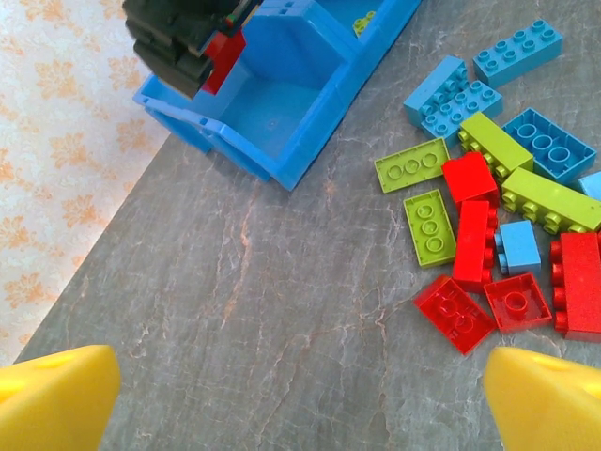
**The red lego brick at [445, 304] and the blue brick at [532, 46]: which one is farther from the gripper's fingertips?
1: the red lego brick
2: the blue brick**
2

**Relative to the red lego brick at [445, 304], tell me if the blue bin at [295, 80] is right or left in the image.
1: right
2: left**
2

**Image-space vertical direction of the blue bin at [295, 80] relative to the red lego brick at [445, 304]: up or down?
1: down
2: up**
2

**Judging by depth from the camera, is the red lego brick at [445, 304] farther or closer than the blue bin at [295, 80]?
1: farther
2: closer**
2

